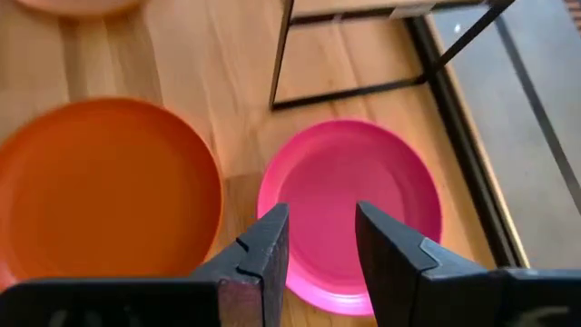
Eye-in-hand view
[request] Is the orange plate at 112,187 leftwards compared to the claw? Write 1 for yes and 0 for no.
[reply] 1
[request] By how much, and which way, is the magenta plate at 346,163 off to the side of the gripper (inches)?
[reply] right: 1.7 inches
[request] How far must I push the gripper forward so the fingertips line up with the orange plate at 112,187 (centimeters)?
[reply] 15.8 centimeters
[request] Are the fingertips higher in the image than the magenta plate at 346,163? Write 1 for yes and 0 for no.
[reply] 0
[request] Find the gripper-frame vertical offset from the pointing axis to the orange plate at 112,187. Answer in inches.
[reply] down: 2.5 inches
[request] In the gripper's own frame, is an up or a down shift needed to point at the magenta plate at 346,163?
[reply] down
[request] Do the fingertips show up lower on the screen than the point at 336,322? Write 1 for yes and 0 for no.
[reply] 0
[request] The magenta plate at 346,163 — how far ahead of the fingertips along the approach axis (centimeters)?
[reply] 21.2 centimeters
